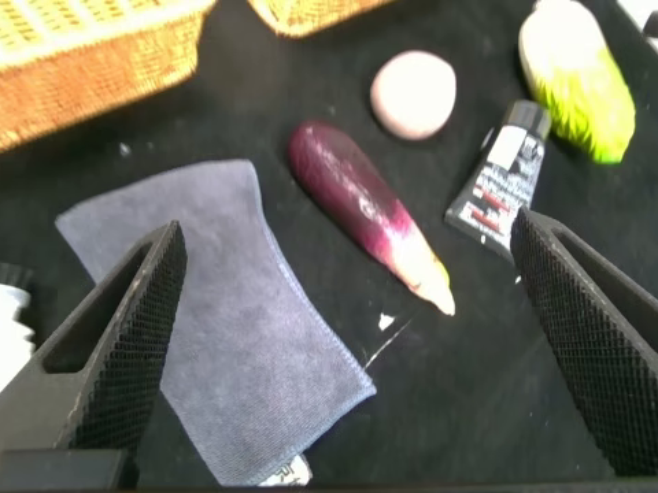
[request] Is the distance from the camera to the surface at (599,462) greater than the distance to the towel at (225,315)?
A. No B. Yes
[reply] B
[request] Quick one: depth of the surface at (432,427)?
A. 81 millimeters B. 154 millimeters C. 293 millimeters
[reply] C
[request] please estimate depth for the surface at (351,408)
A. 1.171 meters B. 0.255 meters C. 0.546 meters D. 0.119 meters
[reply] B
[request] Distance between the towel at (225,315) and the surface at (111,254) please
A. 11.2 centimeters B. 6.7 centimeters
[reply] B
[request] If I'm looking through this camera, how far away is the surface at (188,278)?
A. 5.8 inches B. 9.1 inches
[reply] B
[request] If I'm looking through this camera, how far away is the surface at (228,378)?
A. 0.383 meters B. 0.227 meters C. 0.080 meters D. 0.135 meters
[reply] B
